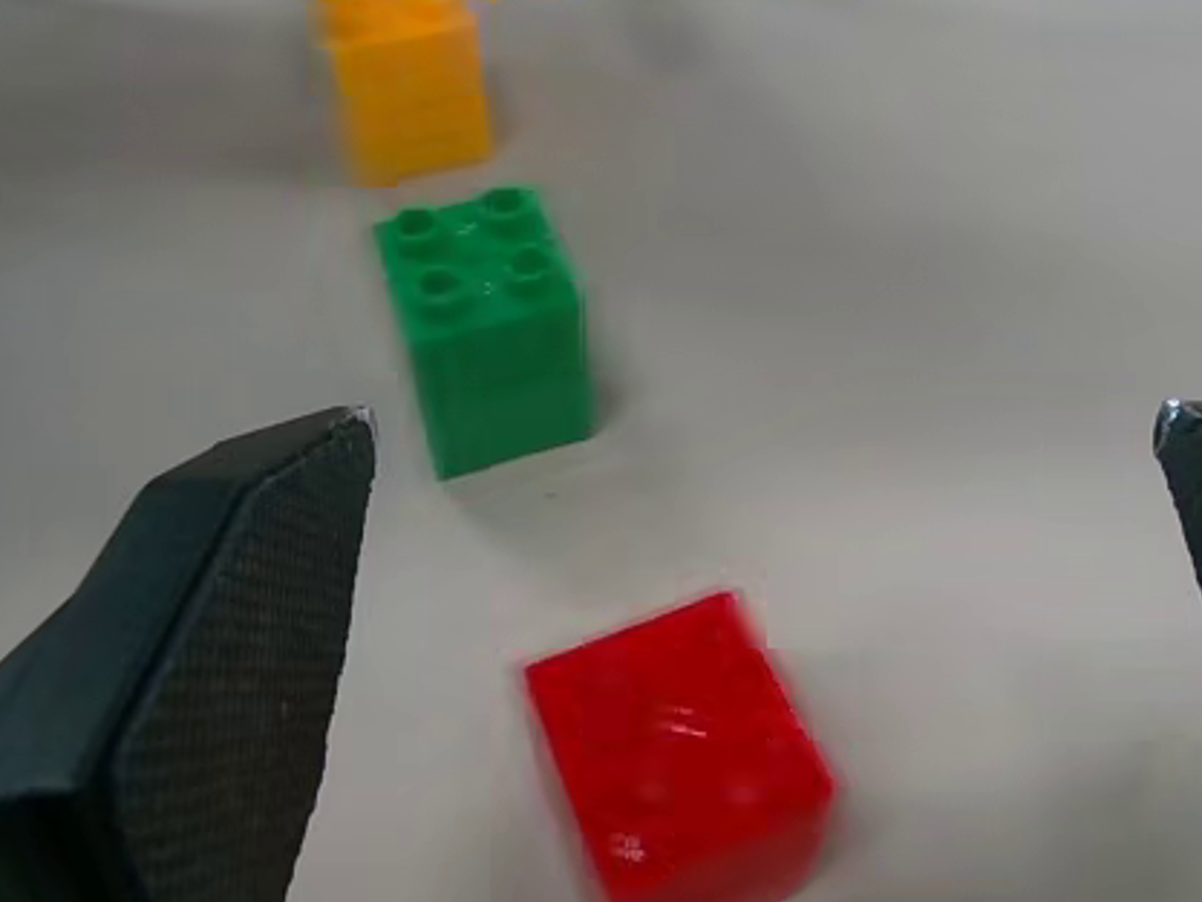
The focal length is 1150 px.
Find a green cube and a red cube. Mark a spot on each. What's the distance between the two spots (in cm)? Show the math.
Green cube: at (479, 269), depth: about 18.6 cm
Red cube: at (696, 788), depth: about 12.8 cm
Offset in the image plane: about 7.0 cm
Depth offset = 18.6 - 12.8 = 5.8 cm
Distance = sqrt(offset in the image plane^2 + depth offset^2) = sqrt(7.0^2 + 5.8^2) = 9.1 cm
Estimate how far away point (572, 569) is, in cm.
18.5
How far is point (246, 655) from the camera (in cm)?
7.2
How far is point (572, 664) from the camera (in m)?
0.138
